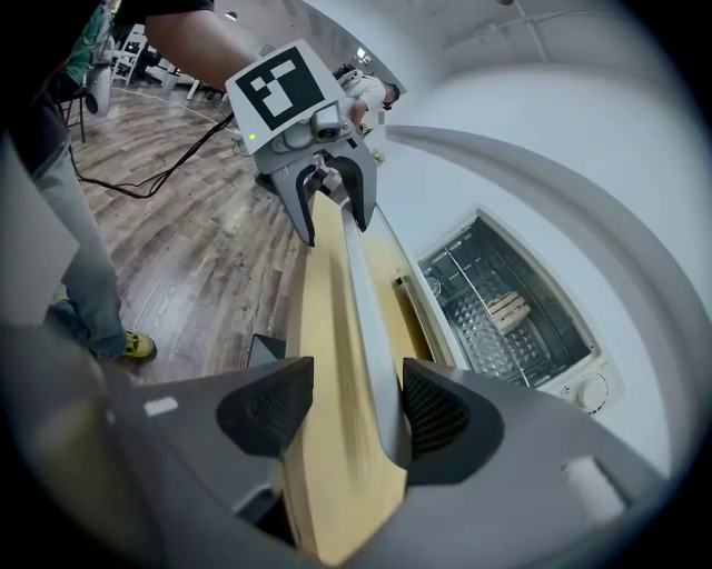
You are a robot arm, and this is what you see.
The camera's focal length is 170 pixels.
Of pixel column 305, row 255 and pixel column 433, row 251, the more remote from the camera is pixel column 433, row 251.
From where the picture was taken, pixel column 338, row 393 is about 5 inches away.
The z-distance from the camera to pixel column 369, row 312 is 4 inches.
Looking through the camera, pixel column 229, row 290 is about 31 inches away.
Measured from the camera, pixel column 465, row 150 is 35 inches away.
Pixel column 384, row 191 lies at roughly 57 inches from the camera.
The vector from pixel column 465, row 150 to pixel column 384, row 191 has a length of 30 inches.
